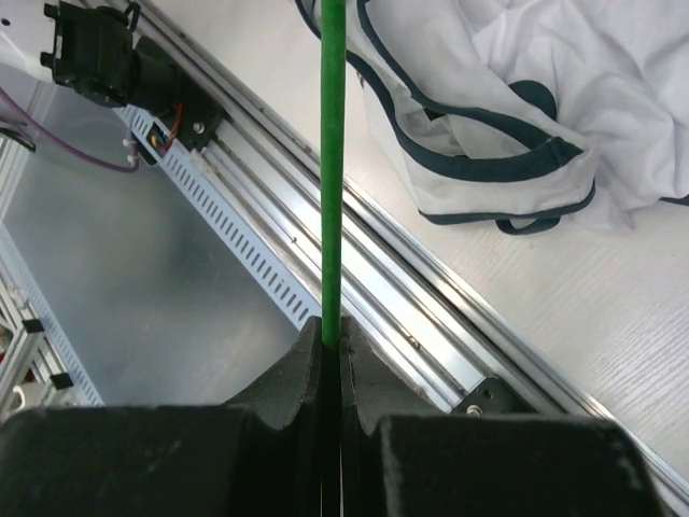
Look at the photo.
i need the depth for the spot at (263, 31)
47.8 centimeters
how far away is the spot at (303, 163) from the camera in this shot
45.7 centimeters
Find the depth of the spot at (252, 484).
3.2 centimeters
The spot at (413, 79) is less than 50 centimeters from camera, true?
Yes
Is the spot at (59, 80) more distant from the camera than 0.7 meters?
No
